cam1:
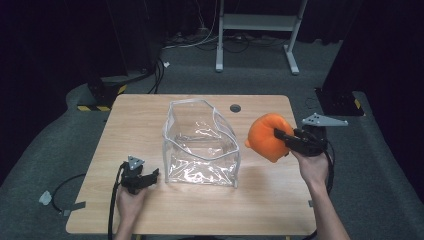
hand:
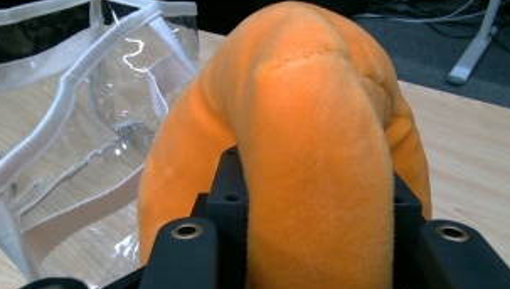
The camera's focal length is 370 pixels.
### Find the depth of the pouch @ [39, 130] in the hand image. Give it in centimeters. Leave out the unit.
17.1

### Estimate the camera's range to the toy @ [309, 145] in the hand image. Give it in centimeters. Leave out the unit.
6.8

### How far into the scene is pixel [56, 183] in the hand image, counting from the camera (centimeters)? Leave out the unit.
43.0

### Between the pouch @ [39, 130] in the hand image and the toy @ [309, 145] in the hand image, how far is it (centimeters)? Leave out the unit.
14.9

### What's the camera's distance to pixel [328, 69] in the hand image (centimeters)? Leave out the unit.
7.1

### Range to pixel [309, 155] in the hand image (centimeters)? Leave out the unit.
6.8

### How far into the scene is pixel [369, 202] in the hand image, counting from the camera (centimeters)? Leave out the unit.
6.7

